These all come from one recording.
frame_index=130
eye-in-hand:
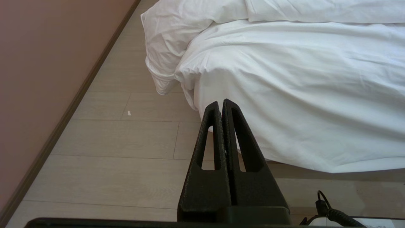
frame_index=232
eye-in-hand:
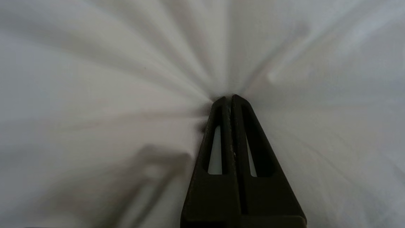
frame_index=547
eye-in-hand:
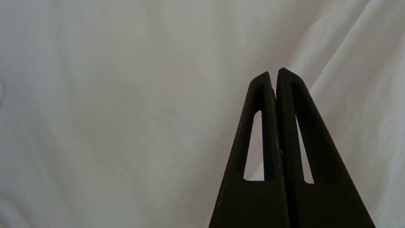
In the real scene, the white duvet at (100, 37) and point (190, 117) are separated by 10.1 cm, point to point.
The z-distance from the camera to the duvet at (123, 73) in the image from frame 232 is 14.0 cm.
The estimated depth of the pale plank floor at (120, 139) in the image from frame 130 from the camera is 93.8 cm.
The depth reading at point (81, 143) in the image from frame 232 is 13.6 cm.
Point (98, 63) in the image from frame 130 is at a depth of 126.1 cm.
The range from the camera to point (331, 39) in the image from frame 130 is 36.9 cm.
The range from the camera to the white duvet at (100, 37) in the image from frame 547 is 28.2 cm.
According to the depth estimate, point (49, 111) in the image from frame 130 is 91.7 cm from the camera.
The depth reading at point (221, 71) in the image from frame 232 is 13.8 cm.
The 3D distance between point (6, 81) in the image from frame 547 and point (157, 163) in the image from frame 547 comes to 13.7 cm.
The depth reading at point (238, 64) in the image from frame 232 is 12.6 cm.
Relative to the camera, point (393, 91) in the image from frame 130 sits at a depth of 35.9 cm.
